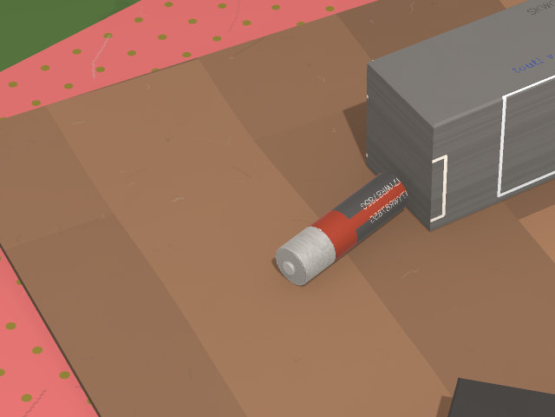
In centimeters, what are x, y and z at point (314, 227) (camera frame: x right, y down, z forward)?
(1.2, 0.6, 67.4)

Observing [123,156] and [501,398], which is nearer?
[501,398]

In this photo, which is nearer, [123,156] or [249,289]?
[249,289]

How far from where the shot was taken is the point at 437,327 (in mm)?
658

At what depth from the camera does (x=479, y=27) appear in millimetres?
698

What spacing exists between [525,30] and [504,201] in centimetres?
5.8

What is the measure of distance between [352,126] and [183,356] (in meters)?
0.124

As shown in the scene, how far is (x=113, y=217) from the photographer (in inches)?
27.58

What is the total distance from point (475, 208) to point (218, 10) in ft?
0.492

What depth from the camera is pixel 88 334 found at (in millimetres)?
660

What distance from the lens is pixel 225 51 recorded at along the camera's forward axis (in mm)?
767

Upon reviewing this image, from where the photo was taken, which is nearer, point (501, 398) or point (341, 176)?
point (501, 398)

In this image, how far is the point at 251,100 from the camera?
0.746 meters

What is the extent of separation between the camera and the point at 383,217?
68.6 cm

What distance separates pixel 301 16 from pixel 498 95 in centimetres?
13.6

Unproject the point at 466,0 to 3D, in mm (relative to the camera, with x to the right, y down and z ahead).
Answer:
(71, -79, 787)

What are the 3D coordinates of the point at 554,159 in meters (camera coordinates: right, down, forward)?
(0.094, -0.017, 0.703)

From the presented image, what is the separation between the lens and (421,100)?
670mm

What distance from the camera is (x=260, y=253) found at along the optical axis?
0.686 metres

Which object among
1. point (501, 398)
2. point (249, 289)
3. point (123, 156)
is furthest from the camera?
point (123, 156)

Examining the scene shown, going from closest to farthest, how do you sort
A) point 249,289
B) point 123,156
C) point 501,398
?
point 501,398 → point 249,289 → point 123,156
